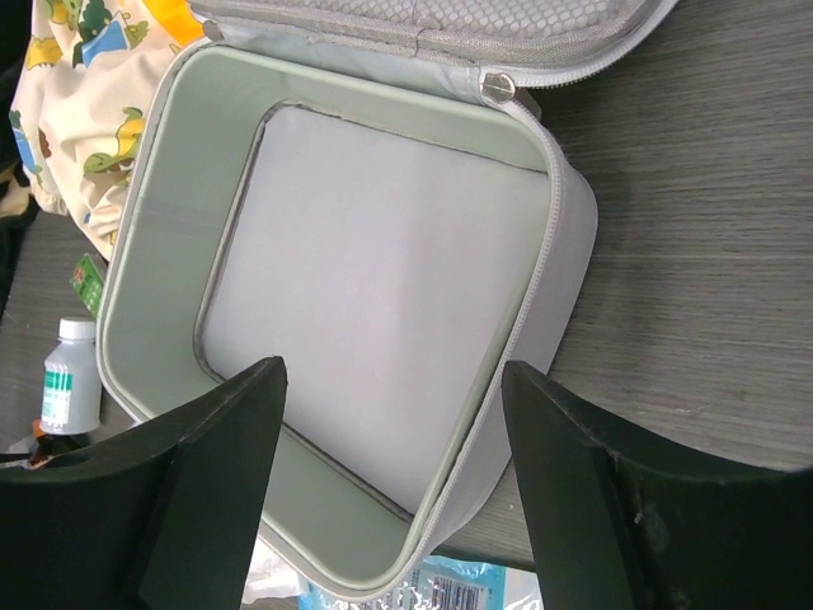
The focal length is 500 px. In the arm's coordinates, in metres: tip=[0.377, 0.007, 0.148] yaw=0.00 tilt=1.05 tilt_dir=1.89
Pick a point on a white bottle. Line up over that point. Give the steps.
White bottle: at (71, 397)
Going straight down, the gripper lands at: (516, 363)
Error right in the image ≈ -0.386 m
Error up in the image ≈ -0.031 m
Image right, in the arm's axes = (cos(yaw), sin(yaw)) = (cos(0.00), sin(0.00)) = (1.000, 0.000)
Image up, in the arm's axes = (-sin(yaw), cos(yaw)) = (0.000, 1.000)
Move = error right × image right + error up × image up = -0.386 × (1.000, 0.000) + (-0.031) × (0.000, 1.000) = (-0.386, -0.031) m
New position = tip + move = (0.377, 0.007) + (-0.386, -0.031) = (-0.009, -0.024) m
Length of the move = √((-0.386)² + (-0.031)²) = 0.387 m
Lined up before moving (within 0.02 m)? 0.387 ≥ 0.02, so no
